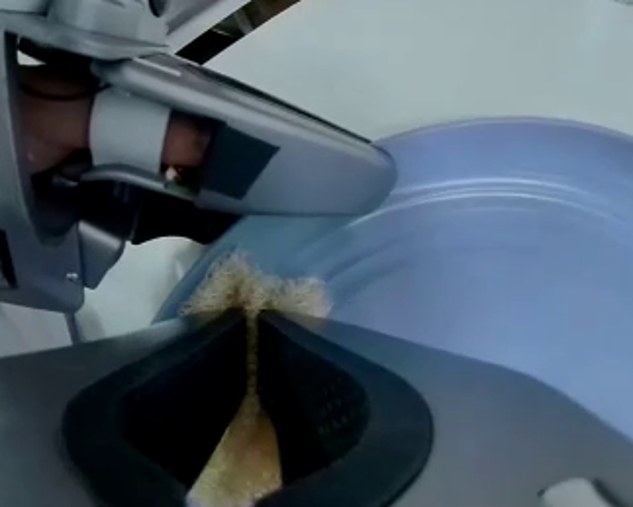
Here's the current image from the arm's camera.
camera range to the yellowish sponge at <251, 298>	10.7cm
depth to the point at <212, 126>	8.3cm
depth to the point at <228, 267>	11.1cm
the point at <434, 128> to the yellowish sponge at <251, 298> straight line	9.4cm
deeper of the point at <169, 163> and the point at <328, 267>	the point at <328, 267>
